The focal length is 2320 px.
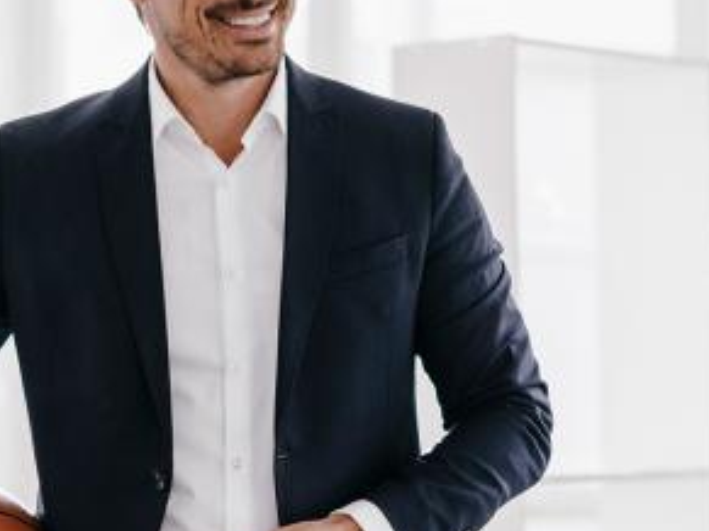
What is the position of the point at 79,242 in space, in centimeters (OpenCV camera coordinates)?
(-24, -2, 199)

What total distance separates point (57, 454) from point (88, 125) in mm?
296

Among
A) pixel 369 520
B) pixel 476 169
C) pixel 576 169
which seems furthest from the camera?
pixel 576 169

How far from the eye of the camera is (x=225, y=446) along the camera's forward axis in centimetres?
193

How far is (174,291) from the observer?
198cm

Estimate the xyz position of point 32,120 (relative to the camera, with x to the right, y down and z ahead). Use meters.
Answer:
(-0.29, -0.13, 2.09)

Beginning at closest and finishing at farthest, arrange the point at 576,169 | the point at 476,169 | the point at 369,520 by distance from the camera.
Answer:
the point at 369,520 < the point at 476,169 < the point at 576,169

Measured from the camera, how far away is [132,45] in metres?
5.86

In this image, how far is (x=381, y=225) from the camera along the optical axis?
77.5 inches

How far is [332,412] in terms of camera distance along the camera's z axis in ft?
6.33

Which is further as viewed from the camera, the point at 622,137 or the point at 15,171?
the point at 622,137

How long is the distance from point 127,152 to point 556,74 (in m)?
1.64

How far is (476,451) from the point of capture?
1960 mm

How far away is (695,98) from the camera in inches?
144

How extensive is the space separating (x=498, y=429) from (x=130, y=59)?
13.1ft

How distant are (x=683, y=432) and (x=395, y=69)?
0.76m

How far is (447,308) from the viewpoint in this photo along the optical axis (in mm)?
2012

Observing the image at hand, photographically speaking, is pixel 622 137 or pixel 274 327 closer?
pixel 274 327

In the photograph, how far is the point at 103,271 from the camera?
6.47 feet

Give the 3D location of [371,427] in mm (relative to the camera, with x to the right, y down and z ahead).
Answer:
(14, 137, 1955)

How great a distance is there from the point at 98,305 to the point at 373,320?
23 cm

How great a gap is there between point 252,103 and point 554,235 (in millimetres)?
3036

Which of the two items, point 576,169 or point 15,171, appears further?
point 576,169
